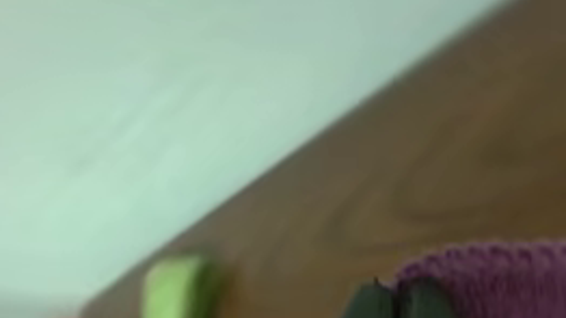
Question: From where this photo was taken, how far away is the spot at x=68, y=165?
Answer: The camera is 78.2 cm from the spot at x=68, y=165.

Question: Which one is deeper in the image, the spot at x=31, y=271 or the spot at x=560, y=42?
Answer: That would be the spot at x=31, y=271.

Question: Please identify which of the spot at x=85, y=143 and the spot at x=478, y=128 is nearest the camera.
Answer: It looks like the spot at x=478, y=128 is nearer.

